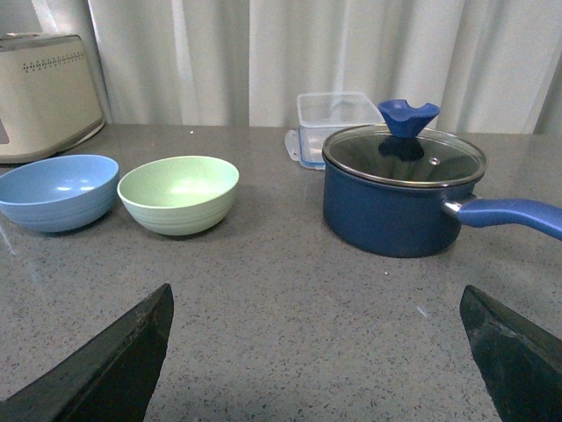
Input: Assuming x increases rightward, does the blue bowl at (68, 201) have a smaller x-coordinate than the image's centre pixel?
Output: yes
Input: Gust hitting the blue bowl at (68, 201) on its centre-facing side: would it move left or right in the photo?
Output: left
